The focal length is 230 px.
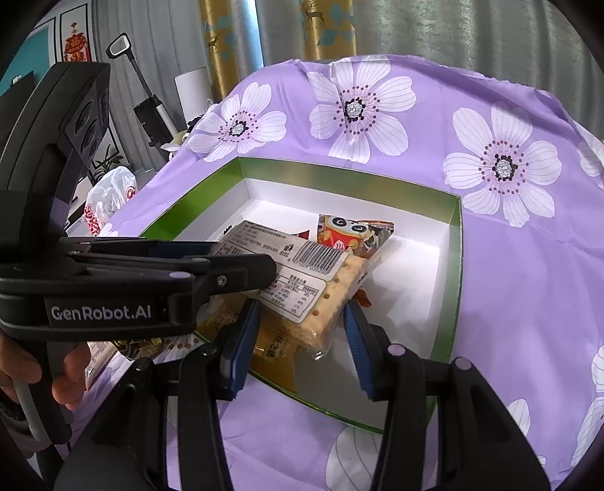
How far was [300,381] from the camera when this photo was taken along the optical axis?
151 millimetres

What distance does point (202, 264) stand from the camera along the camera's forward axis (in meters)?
0.087

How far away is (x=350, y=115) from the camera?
0.381 m

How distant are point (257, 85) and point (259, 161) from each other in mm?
340

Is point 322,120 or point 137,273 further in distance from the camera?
point 322,120

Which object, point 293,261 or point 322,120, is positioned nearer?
point 293,261

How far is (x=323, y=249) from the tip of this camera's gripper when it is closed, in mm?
37

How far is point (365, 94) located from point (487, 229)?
1.012 ft

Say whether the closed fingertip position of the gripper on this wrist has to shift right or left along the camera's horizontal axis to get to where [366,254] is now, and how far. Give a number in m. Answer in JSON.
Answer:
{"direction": "right", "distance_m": 0.050}

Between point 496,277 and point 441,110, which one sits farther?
point 441,110

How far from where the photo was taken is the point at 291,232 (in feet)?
0.874

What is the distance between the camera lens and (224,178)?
27.0cm

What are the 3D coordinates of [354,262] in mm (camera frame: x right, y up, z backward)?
(28, -9, -125)

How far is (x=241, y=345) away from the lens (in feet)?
0.261

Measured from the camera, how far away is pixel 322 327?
0.104 meters

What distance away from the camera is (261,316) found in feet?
0.392

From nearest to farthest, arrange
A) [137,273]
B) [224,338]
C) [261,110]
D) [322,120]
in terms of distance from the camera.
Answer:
[137,273] < [224,338] < [322,120] < [261,110]

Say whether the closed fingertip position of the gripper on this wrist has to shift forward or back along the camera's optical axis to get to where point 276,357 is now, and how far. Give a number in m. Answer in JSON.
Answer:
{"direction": "back", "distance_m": 0.018}

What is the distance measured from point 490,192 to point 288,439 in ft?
1.364

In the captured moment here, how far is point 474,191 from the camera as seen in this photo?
29.1 cm

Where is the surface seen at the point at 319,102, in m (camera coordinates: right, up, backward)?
(0.031, 0.272, -0.379)

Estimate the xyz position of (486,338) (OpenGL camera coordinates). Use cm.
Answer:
(16.0, -8.1, -14.3)

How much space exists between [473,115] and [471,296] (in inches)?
12.31

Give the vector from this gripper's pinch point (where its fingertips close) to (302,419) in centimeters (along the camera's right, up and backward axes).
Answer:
(-0.2, -8.5, 0.0)

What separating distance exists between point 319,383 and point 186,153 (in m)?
0.503

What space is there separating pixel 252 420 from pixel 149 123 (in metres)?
1.359

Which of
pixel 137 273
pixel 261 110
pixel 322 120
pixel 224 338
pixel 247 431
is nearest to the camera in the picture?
pixel 137 273
